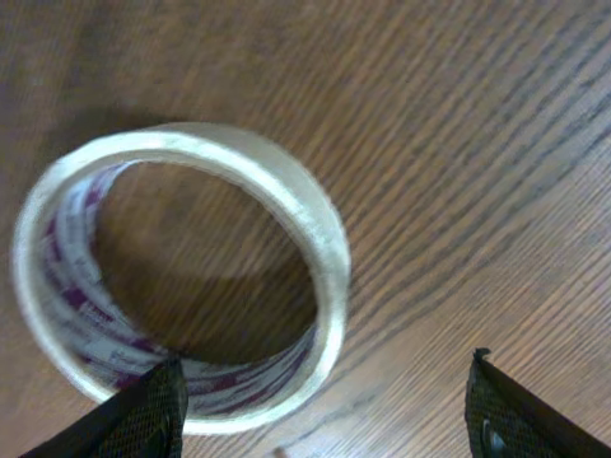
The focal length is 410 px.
Tell me the distance from the camera to the point at (45, 302). Use centimetres. Leave out the unit.
=> 12.3
Which one is more distant from the lens: the point at (111, 211) or the point at (326, 277)?
=> point at (111, 211)
Kindly provide the distance between the point at (105, 364) and the point at (45, 302). Use centimetres. Leave out the unit.
=> 2.6
How far does the point at (105, 364) lie from the point of view of this shot in centimetres? Leave out the unit.
=> 13.2
Compare the depth of the point at (168, 438) and the point at (414, 285). Which is farther?
=> point at (414, 285)
